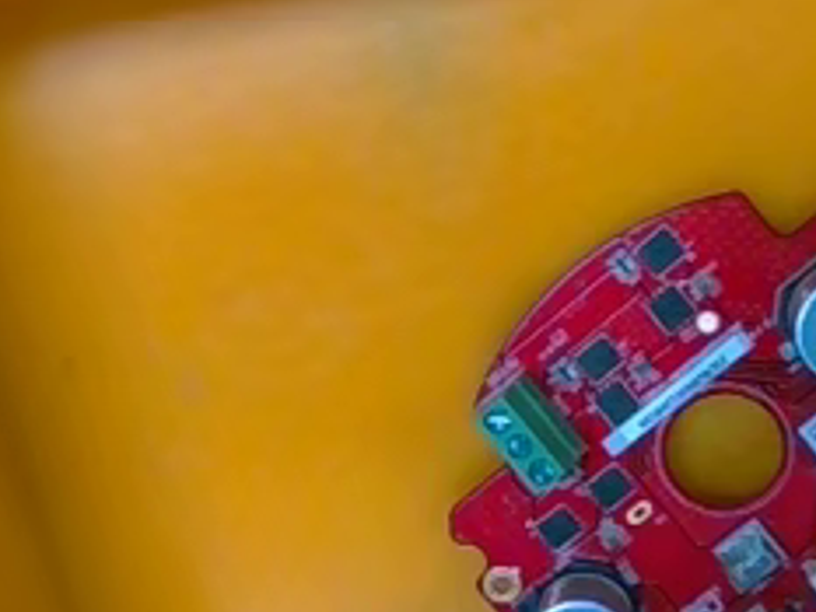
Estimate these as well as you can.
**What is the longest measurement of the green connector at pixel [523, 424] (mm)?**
16mm

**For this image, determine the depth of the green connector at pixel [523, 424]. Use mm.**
205mm

